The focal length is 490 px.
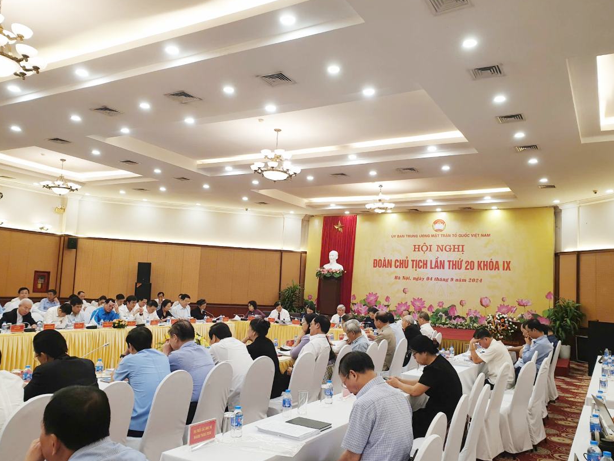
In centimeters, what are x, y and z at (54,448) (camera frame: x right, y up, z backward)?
(-84, -73, -160)

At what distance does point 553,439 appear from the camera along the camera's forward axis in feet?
18.5

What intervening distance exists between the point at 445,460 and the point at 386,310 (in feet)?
38.0

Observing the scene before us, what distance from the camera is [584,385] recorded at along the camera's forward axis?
9.03 meters

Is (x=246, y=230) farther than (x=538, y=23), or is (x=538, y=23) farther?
(x=246, y=230)

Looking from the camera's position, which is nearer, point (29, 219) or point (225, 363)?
point (225, 363)

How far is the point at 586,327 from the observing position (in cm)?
1137

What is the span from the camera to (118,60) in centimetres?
547

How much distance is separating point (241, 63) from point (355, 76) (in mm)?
1263

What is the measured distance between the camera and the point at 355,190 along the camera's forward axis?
1299cm

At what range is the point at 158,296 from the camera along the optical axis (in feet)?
39.9

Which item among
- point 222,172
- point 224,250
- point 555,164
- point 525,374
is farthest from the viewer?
point 224,250

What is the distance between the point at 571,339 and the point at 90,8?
11.8 metres

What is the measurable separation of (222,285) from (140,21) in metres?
10.7

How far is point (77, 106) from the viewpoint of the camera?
6.66 m

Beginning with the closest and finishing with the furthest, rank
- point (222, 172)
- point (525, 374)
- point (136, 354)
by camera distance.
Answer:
point (136, 354) < point (525, 374) < point (222, 172)

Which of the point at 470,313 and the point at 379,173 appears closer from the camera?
the point at 379,173

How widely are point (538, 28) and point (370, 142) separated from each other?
467 cm

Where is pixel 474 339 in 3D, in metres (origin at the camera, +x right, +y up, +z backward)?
(2.24, -1.47, -6.60)

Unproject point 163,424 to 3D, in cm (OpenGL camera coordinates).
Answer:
(-99, -134, -333)

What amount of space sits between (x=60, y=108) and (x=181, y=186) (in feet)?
17.0

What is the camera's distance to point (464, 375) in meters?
5.88

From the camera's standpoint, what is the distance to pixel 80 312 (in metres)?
8.35
